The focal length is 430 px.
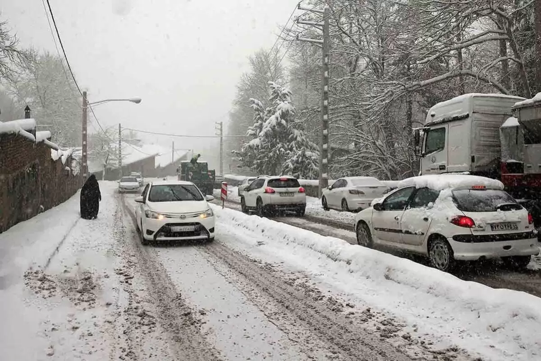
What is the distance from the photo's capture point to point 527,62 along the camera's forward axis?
1764cm

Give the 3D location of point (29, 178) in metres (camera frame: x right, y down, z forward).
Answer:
(-7.26, -0.06, 12.90)

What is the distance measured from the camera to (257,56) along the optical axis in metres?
56.7

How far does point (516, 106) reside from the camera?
9.42m

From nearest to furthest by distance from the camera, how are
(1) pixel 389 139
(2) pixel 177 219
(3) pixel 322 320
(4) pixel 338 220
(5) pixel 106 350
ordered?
(5) pixel 106 350 → (3) pixel 322 320 → (2) pixel 177 219 → (4) pixel 338 220 → (1) pixel 389 139

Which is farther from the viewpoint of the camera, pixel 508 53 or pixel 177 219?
pixel 508 53

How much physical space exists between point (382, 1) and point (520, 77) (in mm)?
10616

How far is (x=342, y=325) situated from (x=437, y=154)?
839 centimetres

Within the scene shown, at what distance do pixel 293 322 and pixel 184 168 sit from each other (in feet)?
88.1

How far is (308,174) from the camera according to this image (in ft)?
108

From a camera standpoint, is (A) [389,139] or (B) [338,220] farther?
(A) [389,139]

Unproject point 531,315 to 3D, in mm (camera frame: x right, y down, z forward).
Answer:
(2578, 1335, 4230)

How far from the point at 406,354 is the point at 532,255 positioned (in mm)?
4535

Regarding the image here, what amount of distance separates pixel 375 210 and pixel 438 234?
1.95m

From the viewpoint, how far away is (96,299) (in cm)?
564

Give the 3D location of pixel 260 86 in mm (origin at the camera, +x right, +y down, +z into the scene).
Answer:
(-1311, -12092, 55312)

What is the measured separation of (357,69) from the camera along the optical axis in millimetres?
32656

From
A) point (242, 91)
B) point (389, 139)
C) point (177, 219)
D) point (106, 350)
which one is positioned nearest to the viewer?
point (106, 350)

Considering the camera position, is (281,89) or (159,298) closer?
(159,298)

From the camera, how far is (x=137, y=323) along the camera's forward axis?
482 centimetres

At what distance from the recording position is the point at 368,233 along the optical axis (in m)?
9.05

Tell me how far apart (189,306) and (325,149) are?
15575 mm

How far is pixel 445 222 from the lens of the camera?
22.0ft
